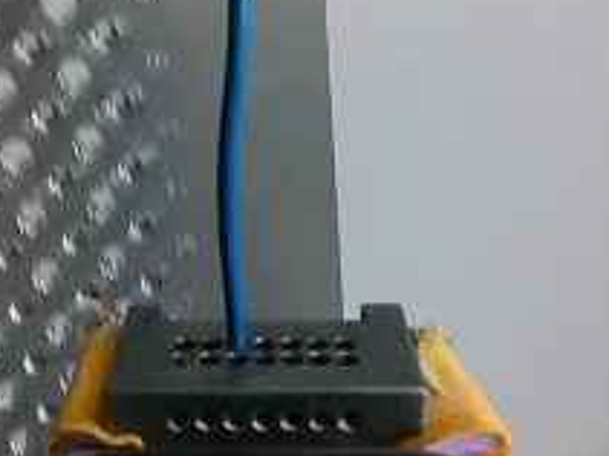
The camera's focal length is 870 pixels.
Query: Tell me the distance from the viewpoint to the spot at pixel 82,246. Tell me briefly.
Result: The camera is 25.5 cm from the spot at pixel 82,246.
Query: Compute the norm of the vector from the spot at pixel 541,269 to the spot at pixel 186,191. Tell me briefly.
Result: About 102.0 cm.
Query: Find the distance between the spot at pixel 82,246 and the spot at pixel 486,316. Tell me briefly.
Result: Approximately 102.1 cm.
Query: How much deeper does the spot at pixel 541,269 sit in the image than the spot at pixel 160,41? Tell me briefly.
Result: 97.5 cm more distance.
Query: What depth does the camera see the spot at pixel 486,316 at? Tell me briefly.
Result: It's 121.8 cm away.
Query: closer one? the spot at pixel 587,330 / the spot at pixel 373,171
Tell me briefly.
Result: That's the spot at pixel 373,171.
